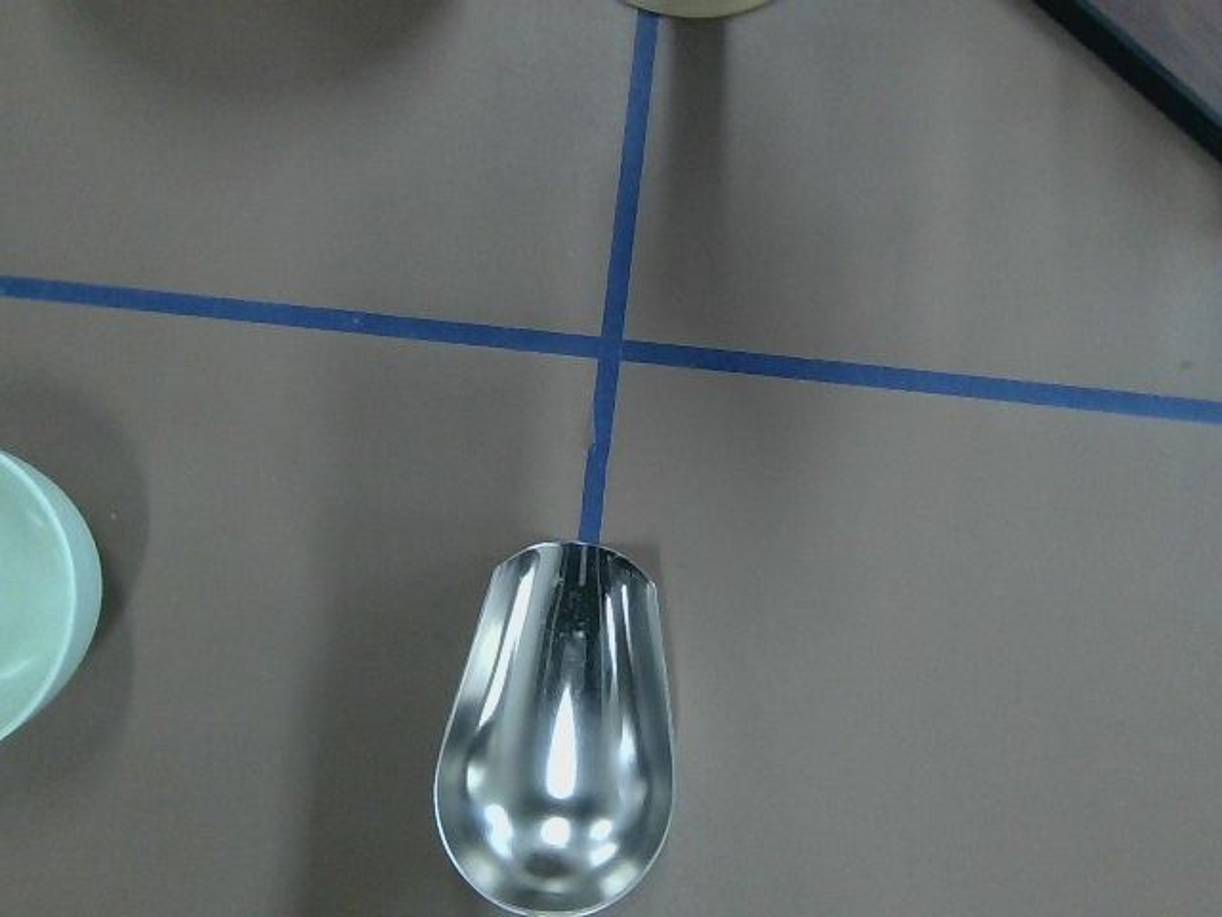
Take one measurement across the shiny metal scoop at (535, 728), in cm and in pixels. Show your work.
Actual size ≈ 9.5 cm
Opposite edges: (447, 728), (671, 728)
Apparent size = 671 − 447 = 224 px
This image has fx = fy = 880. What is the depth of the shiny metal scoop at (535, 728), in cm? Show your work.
Depth = focal length × actual size / apparent size = 880 × 9.5 / 224 = 37.3 cm
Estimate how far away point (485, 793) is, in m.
0.367
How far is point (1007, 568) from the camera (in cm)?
39.4
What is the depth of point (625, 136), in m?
0.408
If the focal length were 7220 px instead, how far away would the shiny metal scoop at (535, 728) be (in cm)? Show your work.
Depth = focal length × actual size / apparent size = 7220 × 9.5 / 224 = 306.2 cm
